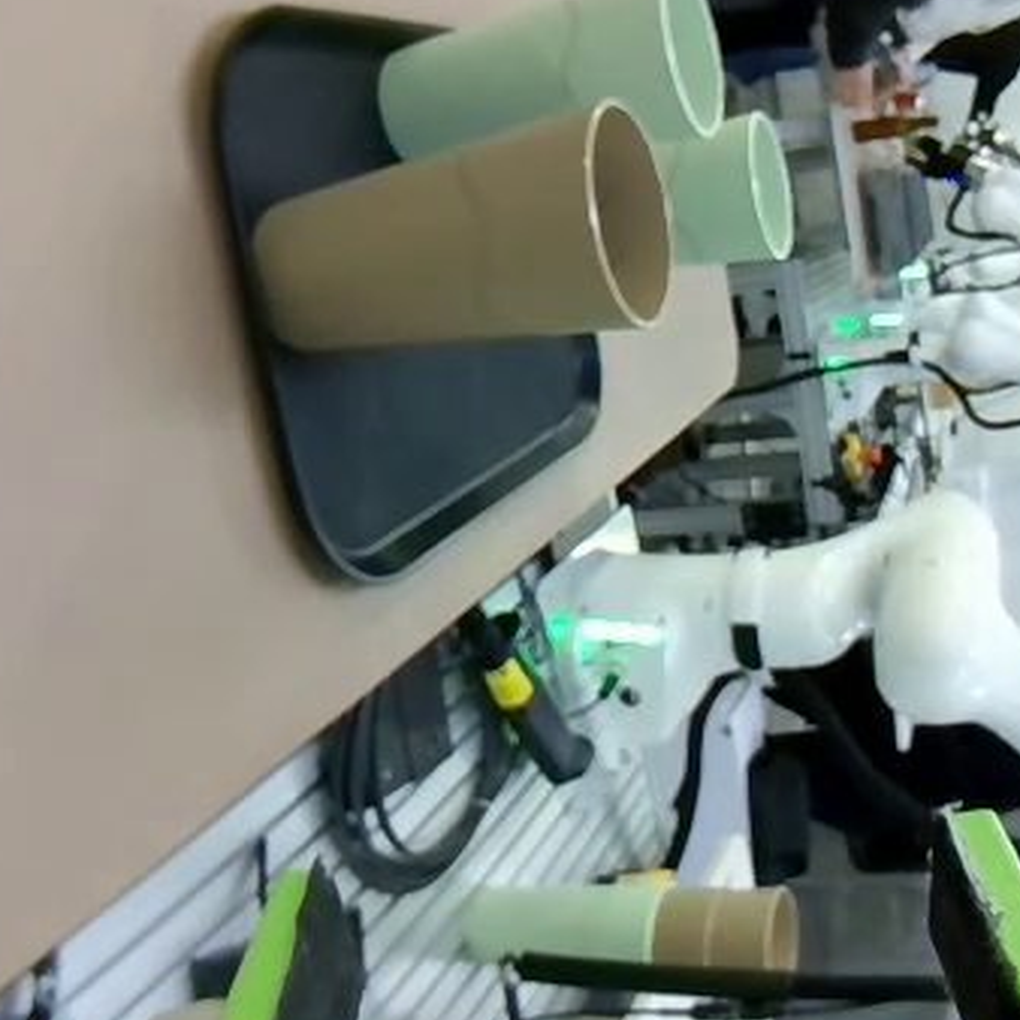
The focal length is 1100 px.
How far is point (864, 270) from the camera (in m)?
2.372
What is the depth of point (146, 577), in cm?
37.1
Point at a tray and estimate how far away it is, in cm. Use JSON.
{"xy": [396, 442], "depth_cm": 52.8}
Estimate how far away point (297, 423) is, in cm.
45.8
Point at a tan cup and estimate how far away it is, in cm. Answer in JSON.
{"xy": [532, 230], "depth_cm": 37.3}
